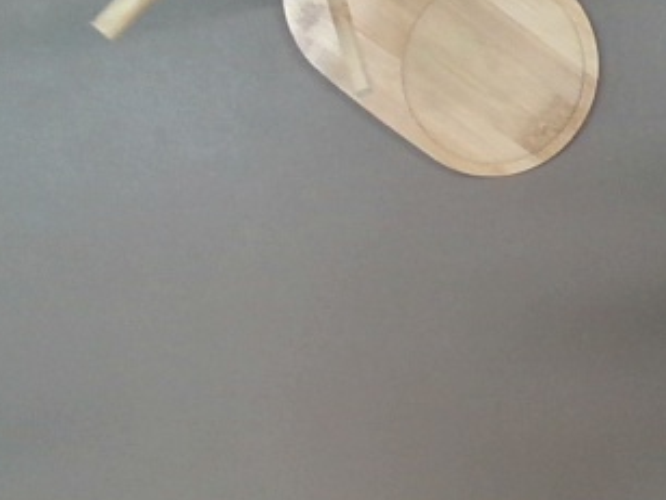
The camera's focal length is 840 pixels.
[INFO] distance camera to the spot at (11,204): 62.0 centimetres
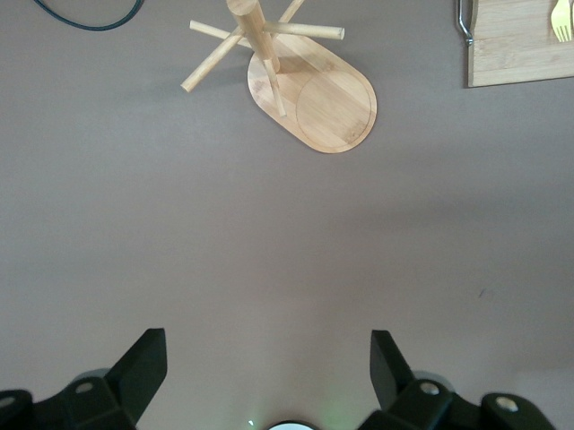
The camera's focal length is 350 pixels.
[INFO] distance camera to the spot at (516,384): 67.3 centimetres
